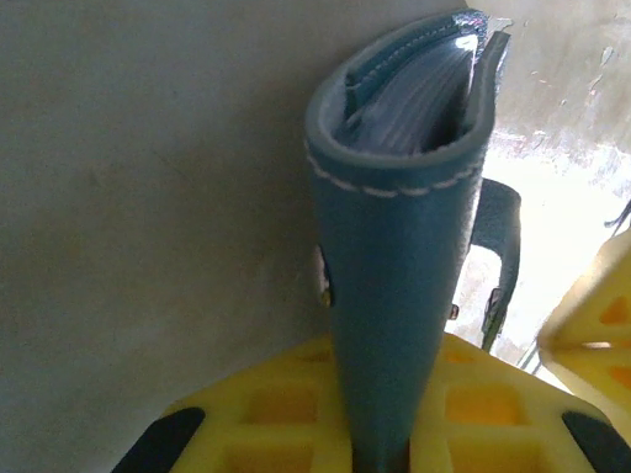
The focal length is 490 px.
shift to point the jaws at the folded teal card holder located at column 397, row 240 (cm; use signs: + is right and down): (+0.1, -4.6)
